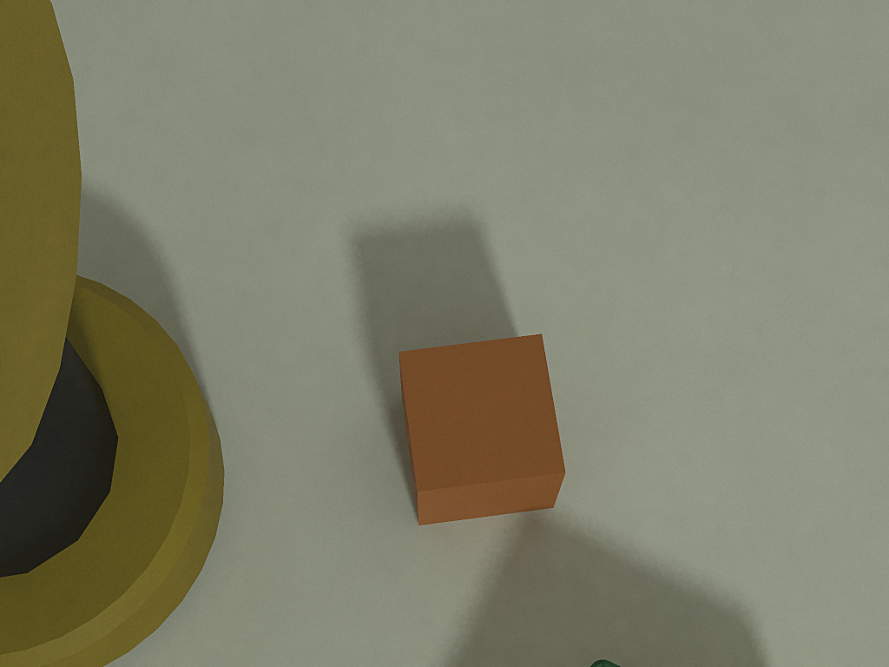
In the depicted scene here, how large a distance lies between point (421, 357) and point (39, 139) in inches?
5.63

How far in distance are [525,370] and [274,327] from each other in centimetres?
8.0

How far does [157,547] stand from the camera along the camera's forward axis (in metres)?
0.33

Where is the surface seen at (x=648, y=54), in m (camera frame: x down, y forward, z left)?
(-0.084, 0.420, -0.061)

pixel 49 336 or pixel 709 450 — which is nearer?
pixel 49 336

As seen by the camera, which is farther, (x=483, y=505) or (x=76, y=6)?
(x=76, y=6)

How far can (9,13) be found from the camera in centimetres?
20.3

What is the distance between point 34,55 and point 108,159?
0.19 metres

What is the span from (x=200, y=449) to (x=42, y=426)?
6.6cm

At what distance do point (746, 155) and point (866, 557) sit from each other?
0.12m

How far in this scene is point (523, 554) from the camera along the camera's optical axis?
36.6 centimetres

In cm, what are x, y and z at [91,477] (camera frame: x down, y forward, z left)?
(3.3, 31.9, 8.0)

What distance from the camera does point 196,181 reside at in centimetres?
40.4

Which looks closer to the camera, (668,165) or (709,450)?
(709,450)

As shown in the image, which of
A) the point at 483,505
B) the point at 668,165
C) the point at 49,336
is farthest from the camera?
the point at 668,165

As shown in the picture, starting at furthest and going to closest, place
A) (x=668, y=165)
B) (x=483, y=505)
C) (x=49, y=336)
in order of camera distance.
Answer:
(x=668, y=165) → (x=483, y=505) → (x=49, y=336)

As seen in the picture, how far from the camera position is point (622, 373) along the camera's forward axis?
0.38m

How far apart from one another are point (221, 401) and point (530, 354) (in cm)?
8.9

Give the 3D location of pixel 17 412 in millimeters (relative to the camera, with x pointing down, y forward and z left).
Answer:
(12, 221, 67)

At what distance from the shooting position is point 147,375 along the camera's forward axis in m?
0.35

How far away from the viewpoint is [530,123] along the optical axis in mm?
411

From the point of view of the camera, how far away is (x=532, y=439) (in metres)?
0.34

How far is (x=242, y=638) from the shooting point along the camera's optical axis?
358 mm
